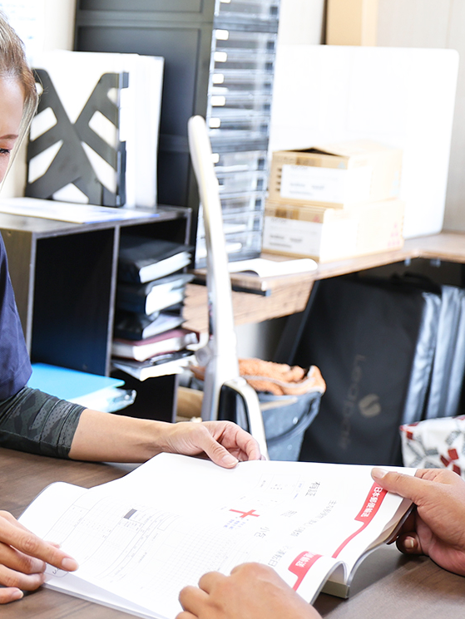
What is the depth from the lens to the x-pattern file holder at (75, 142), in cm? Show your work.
Edge pixels: (104, 73), (104, 205)
Physical size across the line of sight ≈ 33.2 cm
Size in pixels = 205 - 73 = 132 px
Focal length ≈ 920 px
Depth = focal length · physical size / size in pixels = 920 · 33.2 / 132 = 231.4 cm
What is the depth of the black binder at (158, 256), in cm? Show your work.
Edge pixels: (118, 258), (190, 262)
Physical size across the line of sight ≈ 17.9 cm
Size in pixels = √((190 - 118)² + (262 - 258)²) = 72 px
Depth = focal length · physical size / size in pixels = 920 · 17.9 / 72 = 228.7 cm
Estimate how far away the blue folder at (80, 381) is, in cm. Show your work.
Edge pixels: (31, 365), (122, 385)
Physical size across the line of sight ≈ 21.3 cm
Size in pixels = √((122 - 31)² + (385 - 365)²) = 93 px
Depth = focal length · physical size / size in pixels = 920 · 21.3 / 93 = 210.7 cm
